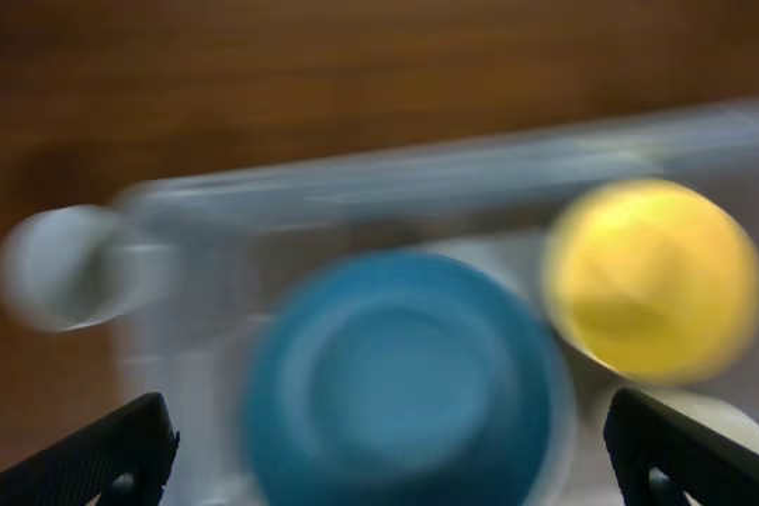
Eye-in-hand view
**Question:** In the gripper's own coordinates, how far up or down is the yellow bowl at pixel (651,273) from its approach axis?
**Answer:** down 3.2 in

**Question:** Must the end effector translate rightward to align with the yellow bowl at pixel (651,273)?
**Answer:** yes

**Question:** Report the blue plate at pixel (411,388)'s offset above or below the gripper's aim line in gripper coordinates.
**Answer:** down 6.3 in

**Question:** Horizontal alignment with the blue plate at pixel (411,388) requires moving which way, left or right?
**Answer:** right

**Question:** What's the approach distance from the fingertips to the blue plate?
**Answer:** 7.2 in

